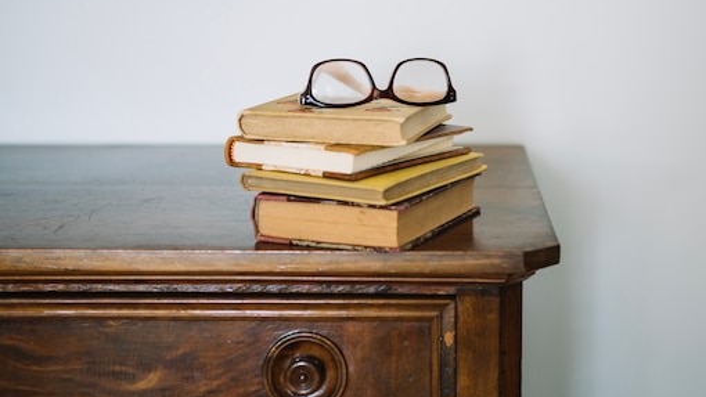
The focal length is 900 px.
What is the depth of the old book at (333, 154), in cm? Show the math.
Endpoints: (225, 160), (453, 148)
Real span ≈ 21.6 cm
Span in the image = √((453 - 225)² + (160 - 148)²) = 228 px
Distance from the camera = focal length × real span / span in the image = 900 × 21.6 / 228 = 85.3 cm
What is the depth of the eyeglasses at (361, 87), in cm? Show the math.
Endpoints: (300, 94), (456, 92)
Real span ≈ 16.9 cm
Span in the image = √((456 - 300)² + (94 - 92)²) = 156 px
Distance from the camera = focal length × real span / span in the image = 900 × 16.9 / 156 = 97.5 cm
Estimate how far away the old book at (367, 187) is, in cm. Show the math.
Endpoints: (242, 188), (487, 167)
Real span ≈ 23.0 cm
Span in the image = √((487 - 242)² + (188 - 167)²) = 246 px
Distance from the camera = focal length × real span / span in the image = 900 × 23.0 / 246 = 84.1 cm
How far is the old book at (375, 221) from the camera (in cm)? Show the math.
Endpoints: (253, 225), (475, 207)
Real span ≈ 21.0 cm
Span in the image = √((475 - 253)² + (225 - 207)²) = 223 px
Distance from the camera = focal length × real span / span in the image = 900 × 21.0 / 223 = 84.8 cm
